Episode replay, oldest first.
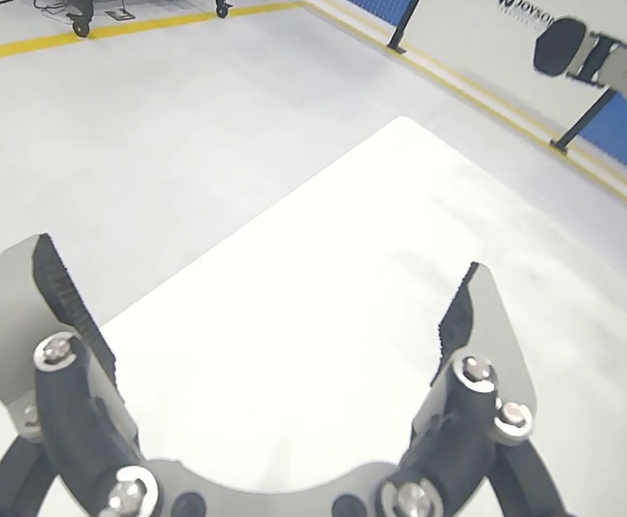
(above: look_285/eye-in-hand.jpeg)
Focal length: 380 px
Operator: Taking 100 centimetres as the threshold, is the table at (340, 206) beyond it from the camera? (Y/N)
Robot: N
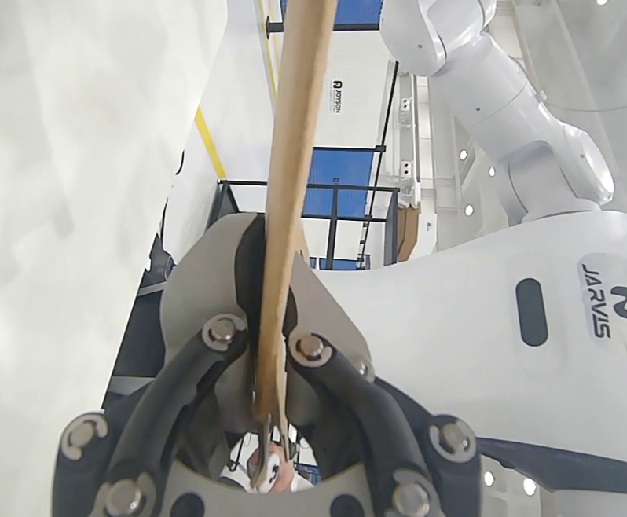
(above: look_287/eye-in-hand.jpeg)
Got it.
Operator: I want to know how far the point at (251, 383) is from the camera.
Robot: 9.8 centimetres
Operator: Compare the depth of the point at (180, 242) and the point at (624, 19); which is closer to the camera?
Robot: the point at (180, 242)
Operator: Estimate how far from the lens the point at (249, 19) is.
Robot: 258.5 centimetres
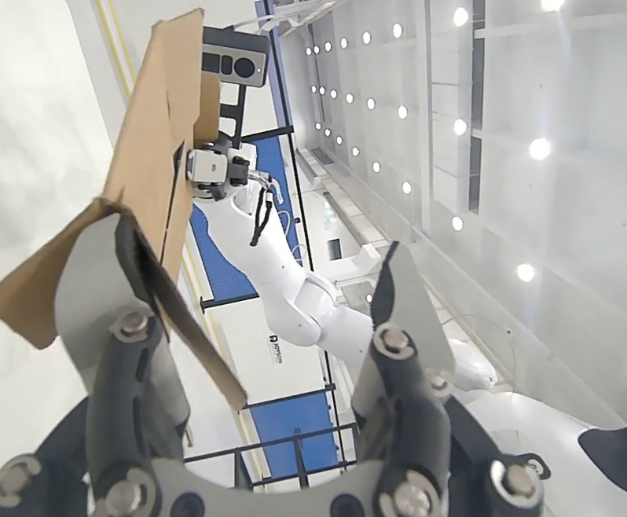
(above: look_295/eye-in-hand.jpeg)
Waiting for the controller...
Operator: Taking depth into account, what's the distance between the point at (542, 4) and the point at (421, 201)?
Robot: 309.2 centimetres
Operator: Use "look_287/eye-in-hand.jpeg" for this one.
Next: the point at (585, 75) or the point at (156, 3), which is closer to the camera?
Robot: the point at (156, 3)
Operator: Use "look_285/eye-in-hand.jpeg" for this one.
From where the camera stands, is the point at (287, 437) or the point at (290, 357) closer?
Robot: the point at (287, 437)
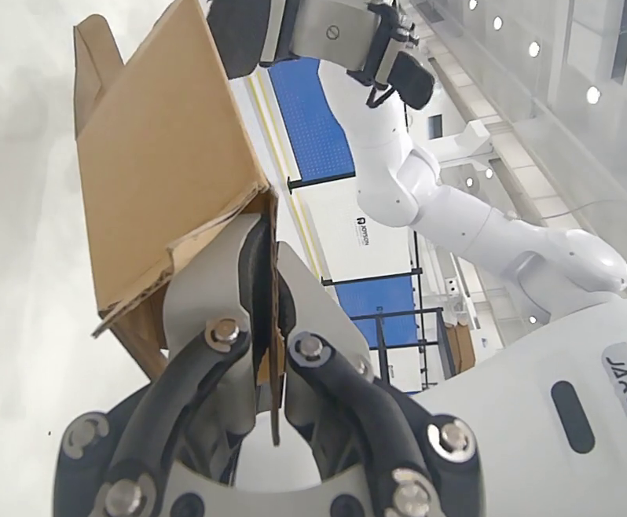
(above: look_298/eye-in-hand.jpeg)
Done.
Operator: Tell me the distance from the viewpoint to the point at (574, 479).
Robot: 34.8 centimetres
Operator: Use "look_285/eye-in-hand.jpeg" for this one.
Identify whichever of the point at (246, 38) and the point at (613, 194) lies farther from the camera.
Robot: the point at (613, 194)
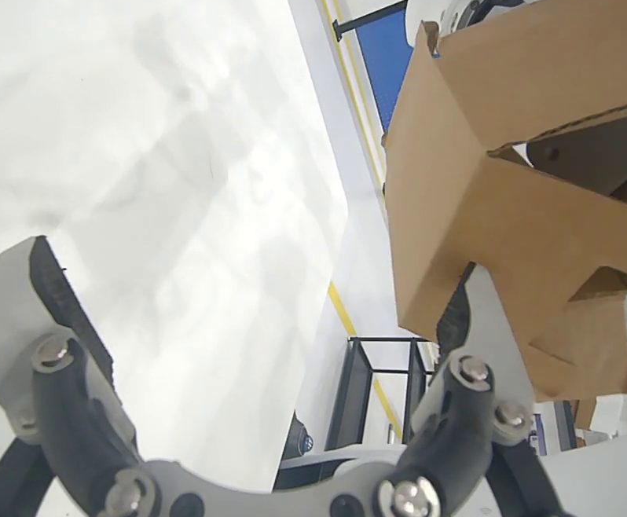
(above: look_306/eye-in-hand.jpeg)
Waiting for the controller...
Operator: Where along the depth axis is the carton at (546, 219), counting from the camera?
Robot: 11.1 centimetres
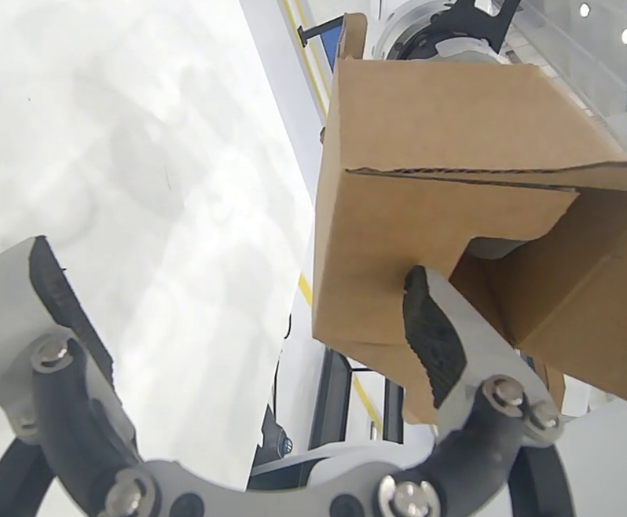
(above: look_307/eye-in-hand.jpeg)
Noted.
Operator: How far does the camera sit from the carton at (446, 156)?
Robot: 10.4 centimetres
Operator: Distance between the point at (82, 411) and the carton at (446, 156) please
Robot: 10.4 centimetres
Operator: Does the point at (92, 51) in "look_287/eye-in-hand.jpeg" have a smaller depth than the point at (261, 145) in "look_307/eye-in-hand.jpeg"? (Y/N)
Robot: Y
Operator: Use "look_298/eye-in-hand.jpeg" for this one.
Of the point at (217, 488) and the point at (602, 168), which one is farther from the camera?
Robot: the point at (602, 168)
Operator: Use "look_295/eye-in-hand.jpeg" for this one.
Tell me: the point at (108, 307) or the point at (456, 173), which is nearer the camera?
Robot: the point at (108, 307)
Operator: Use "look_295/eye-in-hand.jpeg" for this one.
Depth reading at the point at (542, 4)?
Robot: 336.2 centimetres
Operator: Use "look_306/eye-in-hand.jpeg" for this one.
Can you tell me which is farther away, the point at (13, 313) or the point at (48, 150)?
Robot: the point at (48, 150)
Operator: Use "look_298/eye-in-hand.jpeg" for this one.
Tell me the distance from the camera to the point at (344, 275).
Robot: 423.8 centimetres
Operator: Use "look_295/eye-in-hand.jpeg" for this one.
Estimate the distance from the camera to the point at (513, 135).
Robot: 423.8 centimetres
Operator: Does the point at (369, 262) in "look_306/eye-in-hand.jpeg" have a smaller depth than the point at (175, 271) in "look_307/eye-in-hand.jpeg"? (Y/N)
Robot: N
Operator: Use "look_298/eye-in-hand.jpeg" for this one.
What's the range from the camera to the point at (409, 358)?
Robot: 390.7 centimetres
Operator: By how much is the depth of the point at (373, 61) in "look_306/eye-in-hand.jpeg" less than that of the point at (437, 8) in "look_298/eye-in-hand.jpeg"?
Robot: 340.6 centimetres
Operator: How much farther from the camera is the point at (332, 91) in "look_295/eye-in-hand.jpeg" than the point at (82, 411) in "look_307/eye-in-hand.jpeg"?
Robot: 692.1 centimetres
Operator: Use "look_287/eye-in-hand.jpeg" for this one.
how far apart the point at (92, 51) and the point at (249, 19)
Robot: 279.9 centimetres
